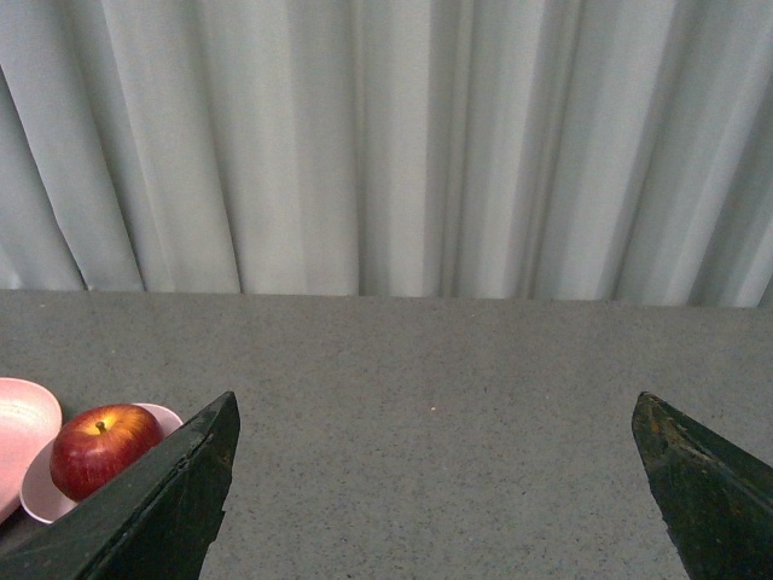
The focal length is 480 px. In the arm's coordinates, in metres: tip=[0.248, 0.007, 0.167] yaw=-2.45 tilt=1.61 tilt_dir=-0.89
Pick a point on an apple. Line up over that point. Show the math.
Apple: pixel (103, 446)
Where the gripper would land: below the image
Error right in the image ≈ -0.221 m
Error up in the image ≈ 0.183 m
Image right, in the arm's axes = (cos(yaw), sin(yaw)) = (cos(-2.45), sin(-2.45)) = (-0.770, -0.638)
Image up, in the arm's axes = (-sin(yaw), cos(yaw)) = (0.638, -0.770)
Move = error right × image right + error up × image up = -0.221 × (-0.770, -0.638) + 0.183 × (0.638, -0.770) = (0.287, 0.000) m
Target = tip + move = (0.248, 0.007) + (0.287, 0.000) = (0.535, 0.007) m
Length of the move = √(0.287² + 0.000²) = 0.287 m
Already lined up (within 0.02 m)? 0.287 ≥ 0.02, so no
